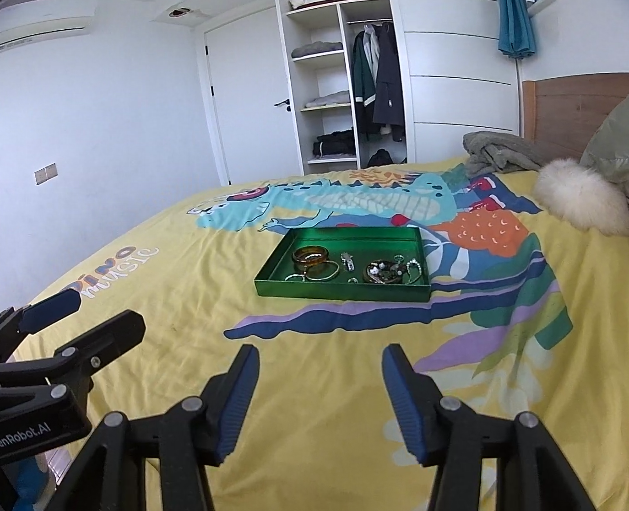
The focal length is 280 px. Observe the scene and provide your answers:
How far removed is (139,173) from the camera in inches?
72.45

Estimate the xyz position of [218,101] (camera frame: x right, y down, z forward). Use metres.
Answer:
(-0.938, -1.522, 2.342)

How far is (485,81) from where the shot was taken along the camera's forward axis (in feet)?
3.887

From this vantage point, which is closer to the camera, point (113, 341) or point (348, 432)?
point (113, 341)

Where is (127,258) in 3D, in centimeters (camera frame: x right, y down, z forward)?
(-61.8, -0.1, 77.8)

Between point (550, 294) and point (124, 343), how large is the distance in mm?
454

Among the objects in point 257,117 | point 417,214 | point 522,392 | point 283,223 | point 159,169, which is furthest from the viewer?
point 257,117

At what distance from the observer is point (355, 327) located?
0.401 m

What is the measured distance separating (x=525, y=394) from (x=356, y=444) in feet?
0.655

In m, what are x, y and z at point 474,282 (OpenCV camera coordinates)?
(0.272, 0.042, 0.421)

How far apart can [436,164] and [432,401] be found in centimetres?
142.1

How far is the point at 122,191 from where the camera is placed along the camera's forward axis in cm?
171.6

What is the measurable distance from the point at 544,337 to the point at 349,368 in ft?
0.858

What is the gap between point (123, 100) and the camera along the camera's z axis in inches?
60.96

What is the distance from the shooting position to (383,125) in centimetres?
170.1

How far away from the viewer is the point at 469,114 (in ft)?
4.356

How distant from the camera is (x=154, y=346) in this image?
407mm

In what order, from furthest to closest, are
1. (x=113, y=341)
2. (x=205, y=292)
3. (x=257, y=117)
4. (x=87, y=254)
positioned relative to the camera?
(x=257, y=117)
(x=87, y=254)
(x=205, y=292)
(x=113, y=341)

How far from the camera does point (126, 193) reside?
68.87 inches

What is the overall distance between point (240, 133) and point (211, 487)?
272.9cm

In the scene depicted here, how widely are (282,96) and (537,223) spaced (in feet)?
7.559

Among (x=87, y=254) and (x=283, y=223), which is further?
(x=87, y=254)

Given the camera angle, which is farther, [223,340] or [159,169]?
[159,169]
